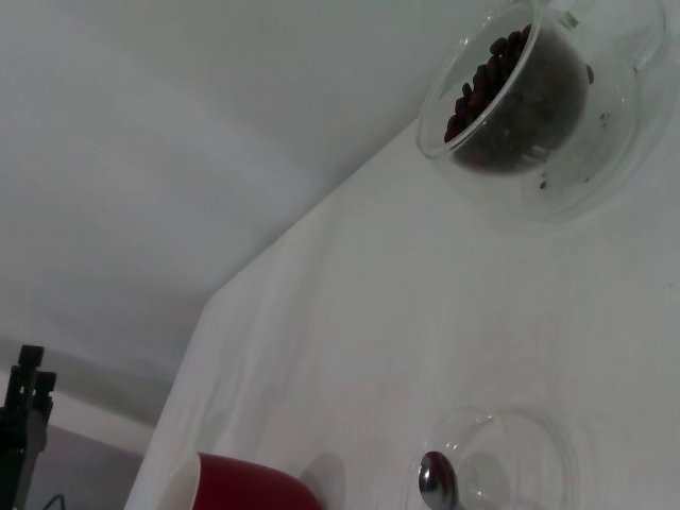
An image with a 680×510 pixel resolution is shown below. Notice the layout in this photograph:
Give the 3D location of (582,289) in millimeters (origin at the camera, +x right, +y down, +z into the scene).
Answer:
(106, 15, 290)

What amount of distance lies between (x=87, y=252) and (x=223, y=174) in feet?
1.19

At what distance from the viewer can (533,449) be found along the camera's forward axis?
0.890ft

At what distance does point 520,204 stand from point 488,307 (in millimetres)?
63

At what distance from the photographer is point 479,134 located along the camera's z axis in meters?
0.29

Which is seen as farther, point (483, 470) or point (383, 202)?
point (383, 202)

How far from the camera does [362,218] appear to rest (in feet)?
1.89

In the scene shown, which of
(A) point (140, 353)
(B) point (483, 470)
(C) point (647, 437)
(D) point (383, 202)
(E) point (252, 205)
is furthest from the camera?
(A) point (140, 353)

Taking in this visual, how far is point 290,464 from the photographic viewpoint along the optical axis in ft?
1.55

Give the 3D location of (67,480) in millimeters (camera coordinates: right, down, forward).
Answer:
(-662, 530, 1538)

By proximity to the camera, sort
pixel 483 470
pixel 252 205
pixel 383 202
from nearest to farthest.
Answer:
pixel 483 470, pixel 383 202, pixel 252 205

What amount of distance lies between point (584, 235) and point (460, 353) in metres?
0.09

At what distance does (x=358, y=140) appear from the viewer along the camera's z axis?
641 millimetres

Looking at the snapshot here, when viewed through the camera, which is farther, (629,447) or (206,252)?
(206,252)

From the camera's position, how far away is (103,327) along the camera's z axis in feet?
4.04

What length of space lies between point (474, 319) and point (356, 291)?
0.17 m

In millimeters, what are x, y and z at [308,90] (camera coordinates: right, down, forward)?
(-36, -155, 601)

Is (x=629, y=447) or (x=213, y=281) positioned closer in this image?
(x=629, y=447)

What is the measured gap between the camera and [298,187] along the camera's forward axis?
0.73m

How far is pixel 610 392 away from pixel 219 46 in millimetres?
465

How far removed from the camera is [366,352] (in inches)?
17.66

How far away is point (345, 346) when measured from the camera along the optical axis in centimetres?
48.2

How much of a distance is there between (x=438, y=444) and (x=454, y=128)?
16.4 cm
